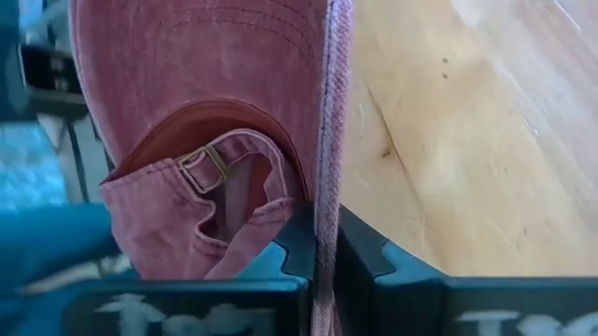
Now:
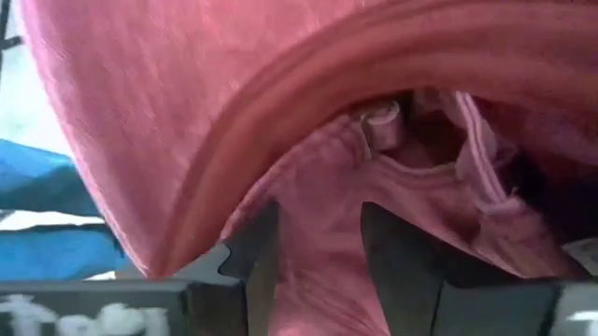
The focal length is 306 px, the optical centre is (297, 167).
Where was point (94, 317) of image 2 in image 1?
on the gripper
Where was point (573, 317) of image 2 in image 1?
on the gripper
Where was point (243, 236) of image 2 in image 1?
on the gripper
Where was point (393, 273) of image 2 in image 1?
on the gripper
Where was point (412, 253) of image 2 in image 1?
on the gripper
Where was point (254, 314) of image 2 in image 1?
on the gripper
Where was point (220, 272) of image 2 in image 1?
on the gripper
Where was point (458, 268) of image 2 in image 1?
on the gripper
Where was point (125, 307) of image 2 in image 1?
on the gripper
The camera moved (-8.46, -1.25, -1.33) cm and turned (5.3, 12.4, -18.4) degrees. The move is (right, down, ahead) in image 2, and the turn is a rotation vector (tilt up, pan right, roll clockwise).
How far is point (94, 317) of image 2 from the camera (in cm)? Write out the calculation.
Same point in image 1: it moves with the camera, so can't triangulate
Depth ≈ 3.4 cm
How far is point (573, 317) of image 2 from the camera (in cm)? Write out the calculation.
Same point in image 1: it moves with the camera, so can't triangulate
Depth ≈ 3.6 cm
